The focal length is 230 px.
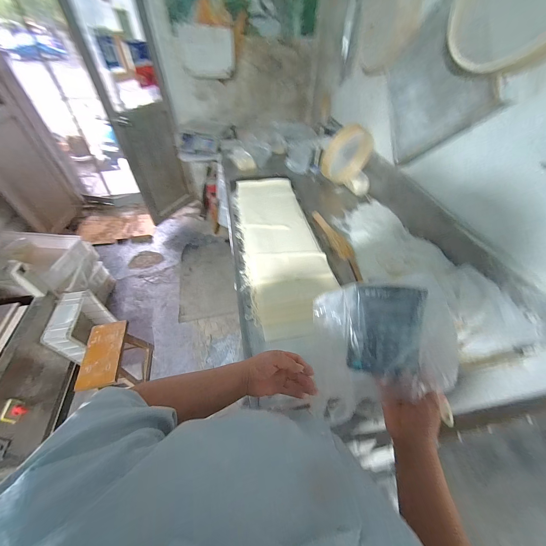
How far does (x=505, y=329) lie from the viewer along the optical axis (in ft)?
1.998

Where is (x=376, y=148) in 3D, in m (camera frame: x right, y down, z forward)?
(0.498, -0.600, 1.128)

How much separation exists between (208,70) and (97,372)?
1.867m

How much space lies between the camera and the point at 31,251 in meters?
1.350

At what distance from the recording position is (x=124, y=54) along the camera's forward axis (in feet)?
4.541

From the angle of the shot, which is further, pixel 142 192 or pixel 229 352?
pixel 142 192

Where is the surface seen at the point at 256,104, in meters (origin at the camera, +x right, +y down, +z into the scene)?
(-0.118, -1.231, 1.715)

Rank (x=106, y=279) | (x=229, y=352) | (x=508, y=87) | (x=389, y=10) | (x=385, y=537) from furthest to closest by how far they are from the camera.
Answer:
1. (x=106, y=279)
2. (x=229, y=352)
3. (x=389, y=10)
4. (x=508, y=87)
5. (x=385, y=537)

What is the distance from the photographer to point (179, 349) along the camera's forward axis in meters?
1.399

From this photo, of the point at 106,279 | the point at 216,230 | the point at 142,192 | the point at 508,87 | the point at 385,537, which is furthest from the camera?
the point at 216,230

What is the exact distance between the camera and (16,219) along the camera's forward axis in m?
1.523

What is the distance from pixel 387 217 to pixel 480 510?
1.048 m

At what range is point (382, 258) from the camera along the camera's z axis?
0.904 meters

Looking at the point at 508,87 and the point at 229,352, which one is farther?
the point at 229,352

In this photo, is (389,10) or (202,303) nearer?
(389,10)

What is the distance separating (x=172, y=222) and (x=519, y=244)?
7.232 ft

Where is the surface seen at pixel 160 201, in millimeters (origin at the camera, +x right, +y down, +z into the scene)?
(-913, -579, 1897)

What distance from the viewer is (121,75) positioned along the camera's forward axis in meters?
1.401

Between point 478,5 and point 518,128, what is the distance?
32.1cm

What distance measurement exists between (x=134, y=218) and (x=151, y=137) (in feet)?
2.577

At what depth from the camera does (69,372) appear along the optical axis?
3.865 feet

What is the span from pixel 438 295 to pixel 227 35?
1.867 metres

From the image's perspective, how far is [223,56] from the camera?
4.822 feet
